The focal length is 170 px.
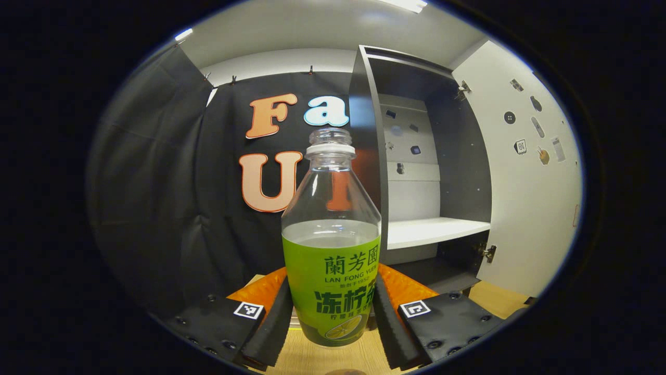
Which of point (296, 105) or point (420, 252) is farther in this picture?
point (296, 105)

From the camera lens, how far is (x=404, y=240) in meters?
0.287

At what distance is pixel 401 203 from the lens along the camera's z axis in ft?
1.849

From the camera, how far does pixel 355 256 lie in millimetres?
84

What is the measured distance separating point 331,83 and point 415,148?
2.211ft

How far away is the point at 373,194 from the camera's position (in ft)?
1.097

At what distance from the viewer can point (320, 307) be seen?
0.264 feet

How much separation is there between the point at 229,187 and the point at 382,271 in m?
0.849

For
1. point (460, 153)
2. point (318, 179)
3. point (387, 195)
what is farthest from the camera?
point (460, 153)

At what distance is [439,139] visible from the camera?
21.80 inches

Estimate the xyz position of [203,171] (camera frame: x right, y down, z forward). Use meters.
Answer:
(-0.673, -0.104, 0.680)

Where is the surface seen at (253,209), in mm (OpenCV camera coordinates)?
(-378, 115, 736)

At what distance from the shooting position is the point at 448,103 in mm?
447

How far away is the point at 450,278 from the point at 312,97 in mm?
1106

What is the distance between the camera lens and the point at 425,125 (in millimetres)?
602

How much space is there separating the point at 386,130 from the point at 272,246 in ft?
2.560

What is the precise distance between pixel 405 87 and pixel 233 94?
979mm

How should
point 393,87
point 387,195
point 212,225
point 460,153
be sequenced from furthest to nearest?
point 212,225 → point 393,87 → point 460,153 → point 387,195

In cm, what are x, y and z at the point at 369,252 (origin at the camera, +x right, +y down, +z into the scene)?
(2.2, 4.3, 8.9)

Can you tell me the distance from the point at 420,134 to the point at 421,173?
0.201 metres

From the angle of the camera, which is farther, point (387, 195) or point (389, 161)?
point (389, 161)

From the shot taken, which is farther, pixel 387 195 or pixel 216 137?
pixel 216 137

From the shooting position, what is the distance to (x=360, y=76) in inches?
15.29
